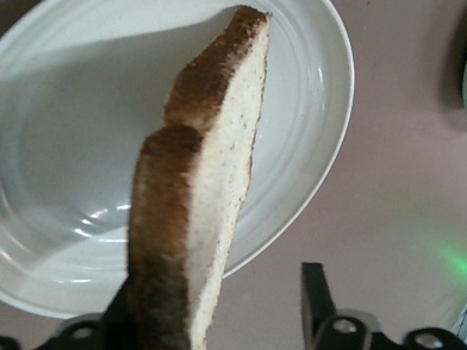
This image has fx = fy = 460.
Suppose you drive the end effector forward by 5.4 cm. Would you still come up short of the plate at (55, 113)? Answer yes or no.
No
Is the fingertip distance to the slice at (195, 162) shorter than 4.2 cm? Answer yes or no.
No
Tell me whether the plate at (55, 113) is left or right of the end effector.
Left, no doubt.
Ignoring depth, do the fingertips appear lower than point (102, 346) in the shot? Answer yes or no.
No.
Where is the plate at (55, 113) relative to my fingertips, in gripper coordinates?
It's 7.4 cm to the left, 6.0 cm up and 3.1 cm forward.
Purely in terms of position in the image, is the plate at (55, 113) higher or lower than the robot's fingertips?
The plate at (55, 113) is higher in the image.
